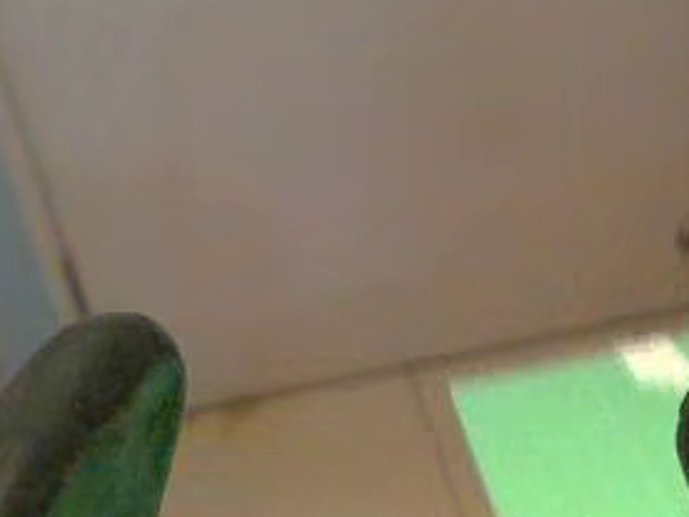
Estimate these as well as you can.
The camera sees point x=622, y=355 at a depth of 56.3 centimetres.
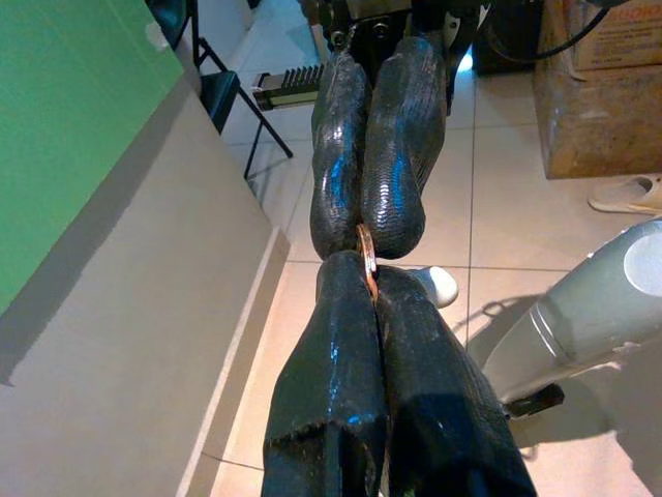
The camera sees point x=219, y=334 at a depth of 95.2 centimetres.
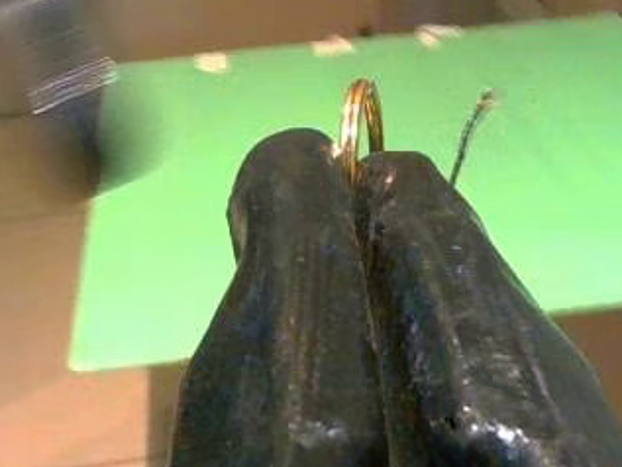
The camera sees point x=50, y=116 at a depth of 11.3 centimetres.
